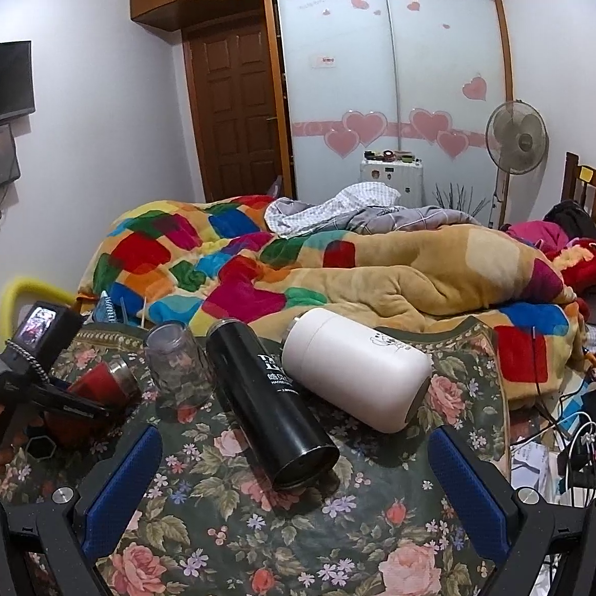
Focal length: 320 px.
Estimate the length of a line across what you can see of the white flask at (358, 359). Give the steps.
Physical size: about 8.0 cm
Opposite edges: (334, 405), (374, 330)
Apparent size = sqrt((374 - 334)^2 + (405 - 330)^2) = 85 px
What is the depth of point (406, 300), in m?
0.595
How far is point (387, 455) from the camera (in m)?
0.280
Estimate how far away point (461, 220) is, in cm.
71.6
